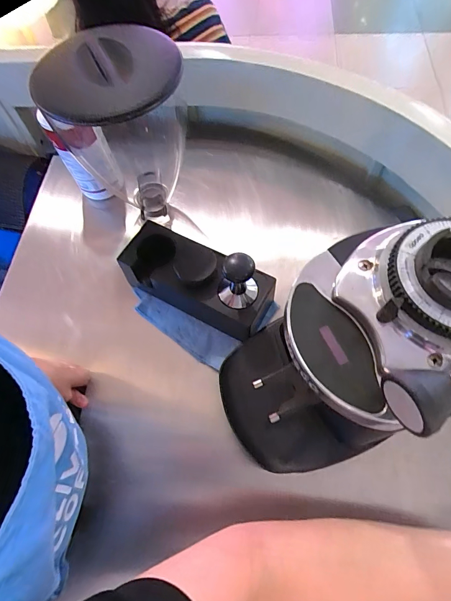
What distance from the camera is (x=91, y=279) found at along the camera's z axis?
0.664 metres

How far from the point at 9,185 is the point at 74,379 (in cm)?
55.5

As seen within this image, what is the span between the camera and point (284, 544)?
11.57 inches

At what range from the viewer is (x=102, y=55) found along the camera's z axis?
444mm

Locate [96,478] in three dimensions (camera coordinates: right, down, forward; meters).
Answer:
(-0.200, 0.278, 0.540)

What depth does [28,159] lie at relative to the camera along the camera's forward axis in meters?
0.835

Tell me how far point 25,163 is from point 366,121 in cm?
76.6

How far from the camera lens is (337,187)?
2.501ft

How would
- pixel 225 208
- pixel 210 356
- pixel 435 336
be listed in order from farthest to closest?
pixel 225 208 → pixel 210 356 → pixel 435 336

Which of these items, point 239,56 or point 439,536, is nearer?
point 439,536

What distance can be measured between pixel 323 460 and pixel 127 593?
0.279 metres

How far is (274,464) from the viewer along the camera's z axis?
0.450 m

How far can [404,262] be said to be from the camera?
0.281 m

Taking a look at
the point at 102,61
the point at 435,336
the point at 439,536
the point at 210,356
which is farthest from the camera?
the point at 210,356

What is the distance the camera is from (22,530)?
0.745 ft

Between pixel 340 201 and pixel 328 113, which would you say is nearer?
pixel 328 113

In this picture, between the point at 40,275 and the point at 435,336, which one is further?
the point at 40,275

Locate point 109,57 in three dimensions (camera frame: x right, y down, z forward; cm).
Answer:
(-15.0, -31.4, 44.9)

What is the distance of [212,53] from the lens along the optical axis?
2.250 feet

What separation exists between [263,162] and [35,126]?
531 mm

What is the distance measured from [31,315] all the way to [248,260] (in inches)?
15.34

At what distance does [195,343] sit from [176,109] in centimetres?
46.7

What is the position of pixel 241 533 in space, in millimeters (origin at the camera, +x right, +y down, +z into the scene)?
(14, 201, 299)
